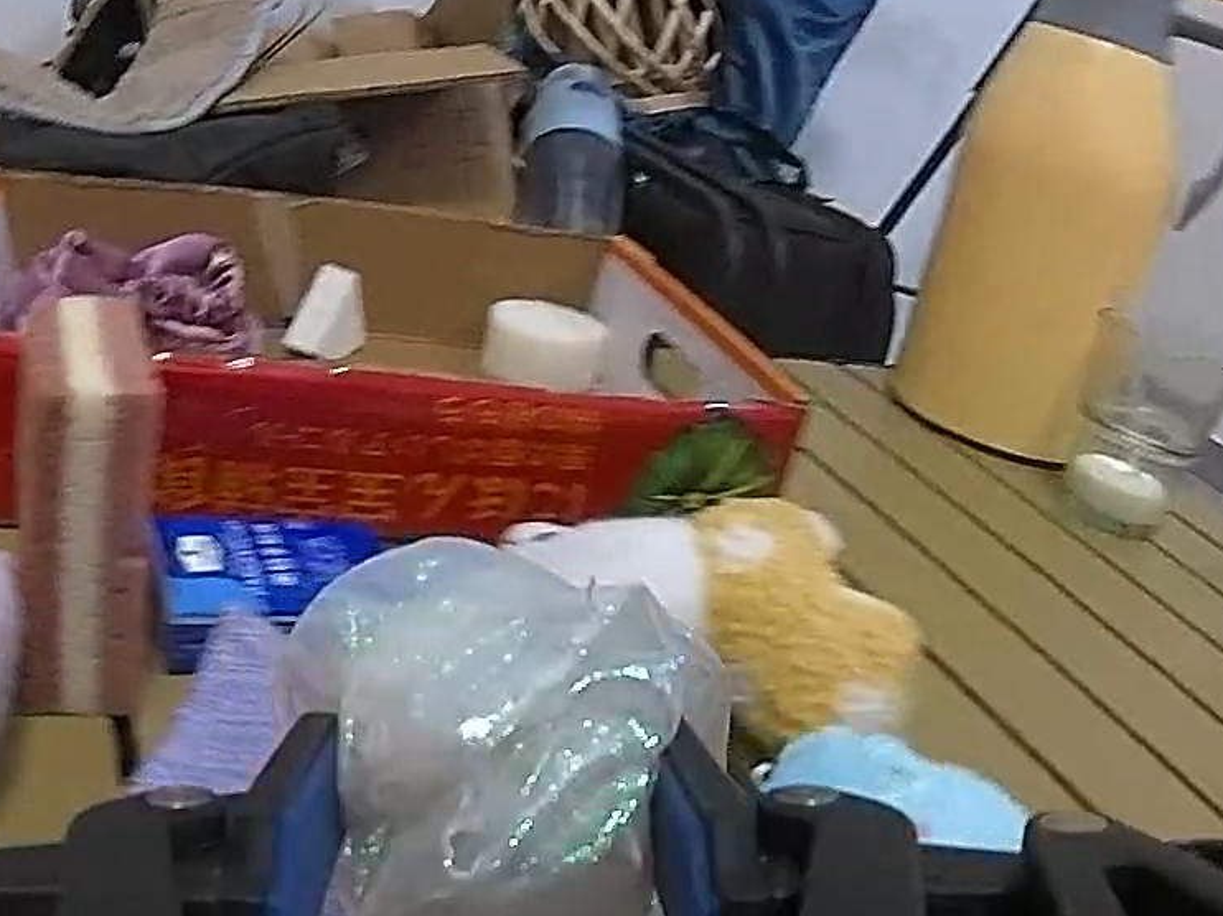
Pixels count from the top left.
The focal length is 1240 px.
> Which side of the image should the upright pink sponge move toward to become horizontally centred?
Right.
> To get the yellow thermos onto the red cardboard box near <346, 458>, is the required image direction down or up?
Down.
> Imagine the robot picked up the upright pink sponge and placed it at the yellow thermos. Would it have moved the object closer to the camera or farther from the camera?
Farther.
> Pick the upright pink sponge as your reference: is the yellow thermos to the left or to the right in the frame?
Right.
> In comparison to the yellow thermos, how is the red cardboard box near <346, 458> placed relative to the camera: farther or closer?
Closer.
> Which direction, right or left, would a robot push the yellow thermos to get it to the red cardboard box near <346, 458>?
Left.
> Image-space vertical direction needed to move the yellow thermos onto the upright pink sponge: up or down?
Down.
